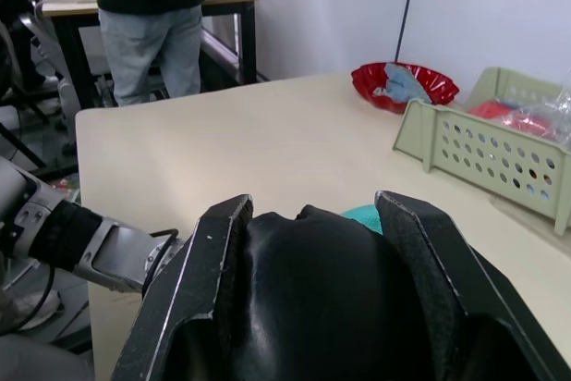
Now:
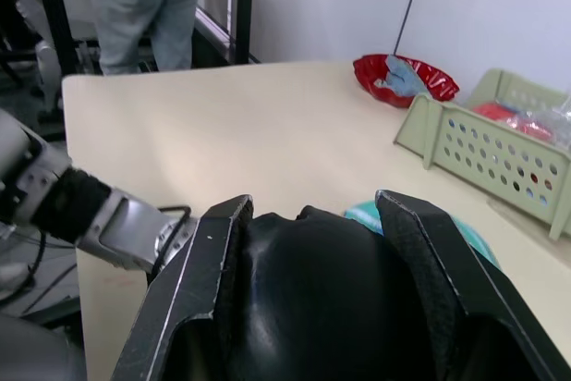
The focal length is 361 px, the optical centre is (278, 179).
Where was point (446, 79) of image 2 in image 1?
[446, 81]
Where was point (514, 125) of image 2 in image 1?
[508, 122]
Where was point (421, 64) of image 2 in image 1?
[421, 68]
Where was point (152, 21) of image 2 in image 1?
[160, 51]
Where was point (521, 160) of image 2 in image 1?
[518, 157]
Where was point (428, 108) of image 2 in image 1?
[421, 112]
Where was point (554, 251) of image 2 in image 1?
[561, 246]
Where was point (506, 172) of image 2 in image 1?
[505, 170]
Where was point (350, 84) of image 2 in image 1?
[351, 95]
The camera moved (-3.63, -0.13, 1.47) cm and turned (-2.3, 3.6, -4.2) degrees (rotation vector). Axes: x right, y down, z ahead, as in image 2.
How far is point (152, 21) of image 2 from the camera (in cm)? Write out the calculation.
In image 1: (160, 51)
Lens distortion: small
Corrected for the turn = (160, 51) rotated by (2.3, -3.6, 4.2) degrees = (143, 22)
Parallax in x = 143 - 152 = -9 px, too small to triangulate
Depth ≈ 128.3 cm
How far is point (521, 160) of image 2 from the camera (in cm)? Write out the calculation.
In image 1: (518, 157)
Lens distortion: small
Corrected for the turn = (518, 157) rotated by (2.3, -3.6, 4.2) degrees = (488, 160)
Parallax in x = 488 - 521 = -33 px
Pixels from centre = 488 - 278 = 210 px
Depth = (focal length * move right - pixels from centre * move ahead) / parallax = (361 * (-3.63) - 210 * 1.47) / (-33) = (-1310.43 - 308.7) / (-33) = -1619.13 / (-33) = 49.1 cm
